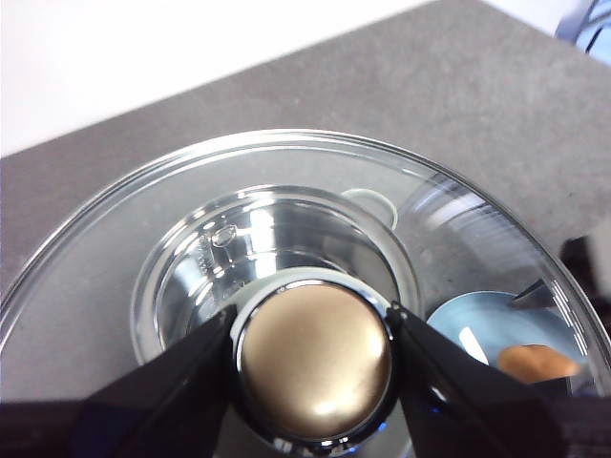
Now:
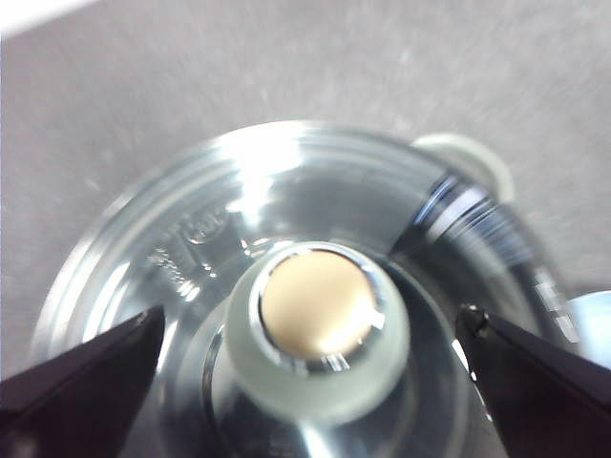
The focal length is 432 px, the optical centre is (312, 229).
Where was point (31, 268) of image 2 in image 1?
[101, 277]
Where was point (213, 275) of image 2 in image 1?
[226, 269]
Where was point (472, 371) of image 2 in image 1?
on the gripper
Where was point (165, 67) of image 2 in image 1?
hidden
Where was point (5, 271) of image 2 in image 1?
[84, 278]
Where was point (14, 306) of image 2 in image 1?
[89, 300]
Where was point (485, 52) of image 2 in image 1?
[416, 146]
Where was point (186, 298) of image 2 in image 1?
[210, 280]
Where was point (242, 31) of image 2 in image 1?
[250, 129]
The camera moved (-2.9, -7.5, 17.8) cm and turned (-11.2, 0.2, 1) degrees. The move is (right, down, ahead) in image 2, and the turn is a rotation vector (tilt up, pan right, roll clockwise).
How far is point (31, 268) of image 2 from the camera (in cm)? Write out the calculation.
Same point in image 1: (101, 277)
Lens distortion: small
Without the rotation = (101, 277) rotated by (11.2, -0.2, -1) degrees = (100, 196)
Disparity in y = 196 − 268 = -72 px
Pixels from centre = 196 − 229 = -33 px
Depth = (focal length × move down − pixels from centre × move ahead) ÷ disparity = (432 × (-7.5) − (-33) × 17.8) ÷ (-72) = (-3240 − (-587.4)) ÷ (-72) = -2652.6 ÷ (-72) = 36.8 cm
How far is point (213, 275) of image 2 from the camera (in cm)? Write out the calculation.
Same point in image 1: (226, 269)
Lens distortion: small
Without the rotation = (226, 269) rotated by (11.2, -0.2, -1) degrees = (224, 186)
Disparity in y = 186 − 275 = -89 px
Pixels from centre = 186 − 229 = -43 px
Depth = (focal length × move down − pixels from centre × move ahead) ÷ disparity = (432 × (-7.5) − (-43) × 17.8) ÷ (-89) = (-3240 − (-765.4)) ÷ (-89) = -2474.6 ÷ (-89) = 27.8 cm
